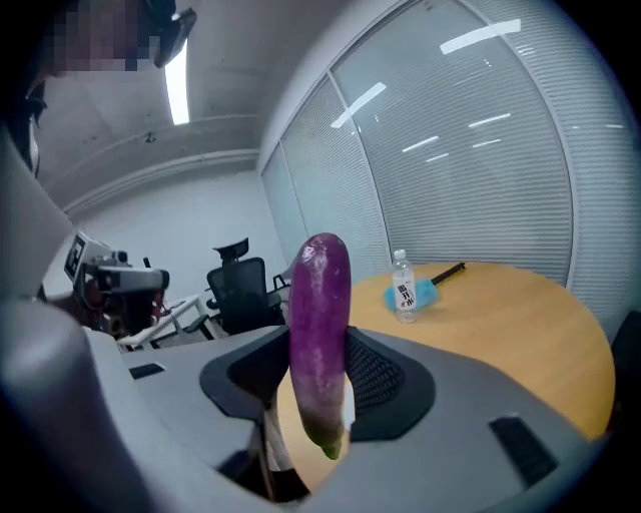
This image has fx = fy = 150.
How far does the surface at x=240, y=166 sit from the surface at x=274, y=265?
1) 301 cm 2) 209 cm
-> 2
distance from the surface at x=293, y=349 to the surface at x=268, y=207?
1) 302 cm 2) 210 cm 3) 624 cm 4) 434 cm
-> 1
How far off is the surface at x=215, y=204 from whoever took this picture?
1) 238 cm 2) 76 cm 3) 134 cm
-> 1
